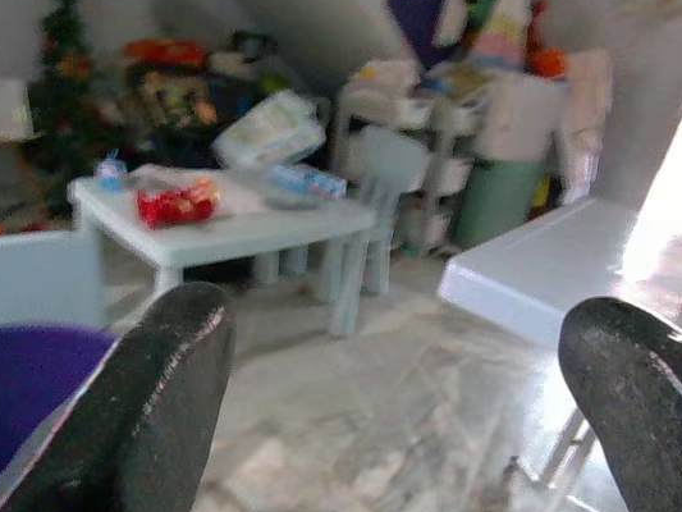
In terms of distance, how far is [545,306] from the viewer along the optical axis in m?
0.505

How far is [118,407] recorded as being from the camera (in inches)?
2.47

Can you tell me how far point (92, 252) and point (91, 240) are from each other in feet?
0.062

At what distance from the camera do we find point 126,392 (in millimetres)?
65

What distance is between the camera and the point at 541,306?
0.506 meters

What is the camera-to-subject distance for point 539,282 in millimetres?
563

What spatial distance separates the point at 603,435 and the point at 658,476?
16 mm

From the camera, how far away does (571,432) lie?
112.8 cm

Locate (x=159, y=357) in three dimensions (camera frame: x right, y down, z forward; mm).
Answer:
(-24, 13, 69)

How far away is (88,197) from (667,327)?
4.632 feet

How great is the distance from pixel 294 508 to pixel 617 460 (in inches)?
44.37

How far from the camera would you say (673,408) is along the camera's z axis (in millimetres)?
67

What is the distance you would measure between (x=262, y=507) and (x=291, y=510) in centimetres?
5.9

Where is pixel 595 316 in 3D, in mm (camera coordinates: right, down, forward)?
(46, 11, 91)

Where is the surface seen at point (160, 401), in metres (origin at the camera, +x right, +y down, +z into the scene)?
(-0.023, 0.018, 0.066)

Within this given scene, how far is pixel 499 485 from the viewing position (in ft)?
4.017

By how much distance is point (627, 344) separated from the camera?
79 mm
